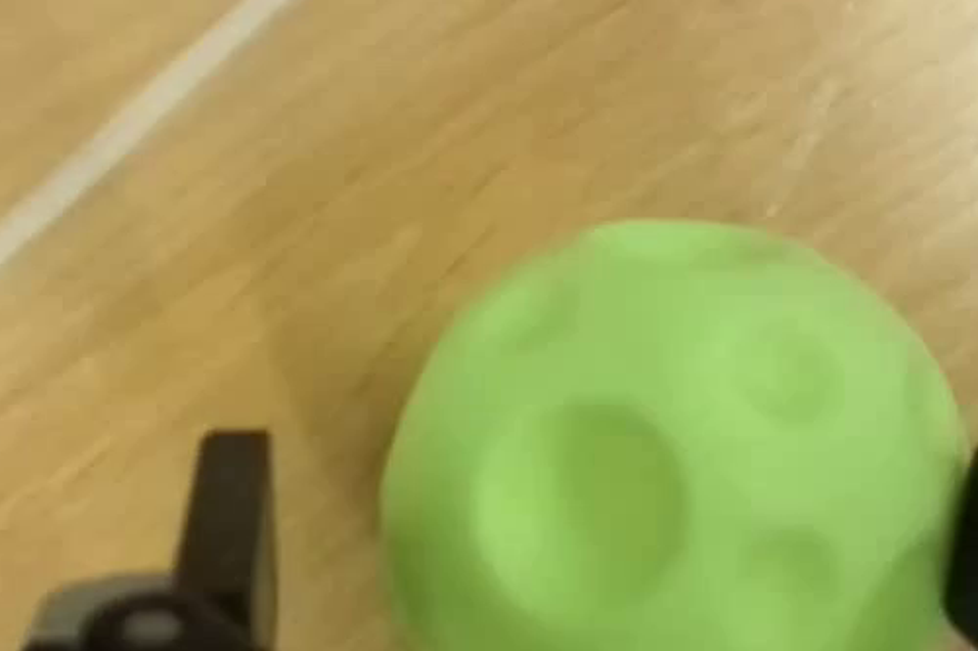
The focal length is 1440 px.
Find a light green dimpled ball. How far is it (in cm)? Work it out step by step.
Pixel: (671, 483)
Edge pixels: (385, 473), (945, 551)
Span in the image = sqrt((945 - 385)**2 + (551 - 473)**2) = 565 px
Physical span ~ 5.9 cm
Distance from the camera = focal length * physical span / span in the image = 1440 * 5.9 / 565 = 15.0 cm
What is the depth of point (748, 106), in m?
0.194
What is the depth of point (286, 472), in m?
0.186
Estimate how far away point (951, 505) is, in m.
0.150
